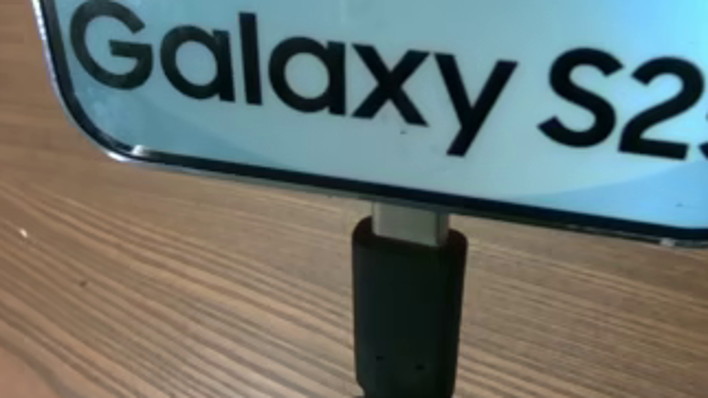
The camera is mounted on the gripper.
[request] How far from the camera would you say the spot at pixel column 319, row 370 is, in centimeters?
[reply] Depth: 35.2 centimeters.
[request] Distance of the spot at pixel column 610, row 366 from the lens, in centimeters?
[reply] About 27.6 centimeters from the camera.
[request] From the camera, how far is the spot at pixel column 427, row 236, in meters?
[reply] Roughly 0.080 meters.
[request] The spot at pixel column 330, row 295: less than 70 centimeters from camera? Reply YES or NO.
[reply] YES
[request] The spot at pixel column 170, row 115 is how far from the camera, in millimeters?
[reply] 70 millimeters.
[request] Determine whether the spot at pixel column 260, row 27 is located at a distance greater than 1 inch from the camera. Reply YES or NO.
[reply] YES
